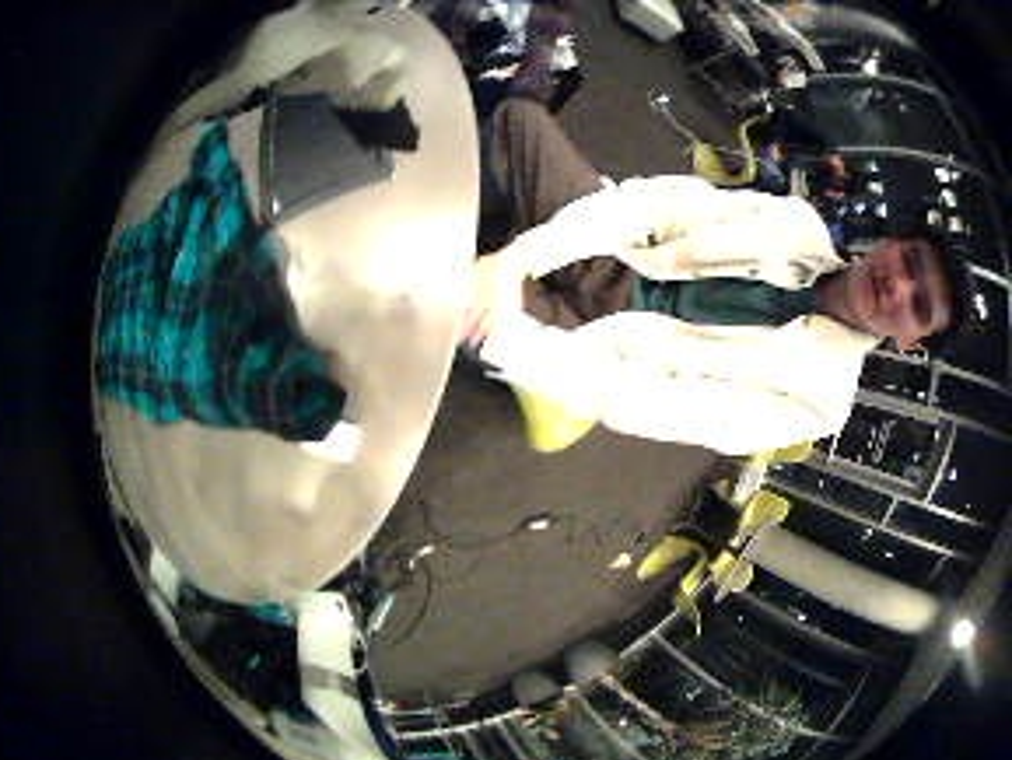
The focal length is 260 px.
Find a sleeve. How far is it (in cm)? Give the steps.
Position in the image: (621, 372)
Endpoints: (641, 437), (686, 330)
Span in pixels = √((686 − 641)² + (437 − 330)²) = 116 px
True span ≈ 18.3 cm
Distance = focal length × true span / span in pixels = 260 × 18.3 / 116 = 41.0 cm
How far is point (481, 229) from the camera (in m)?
0.456
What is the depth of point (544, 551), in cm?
135.4
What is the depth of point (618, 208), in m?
0.410
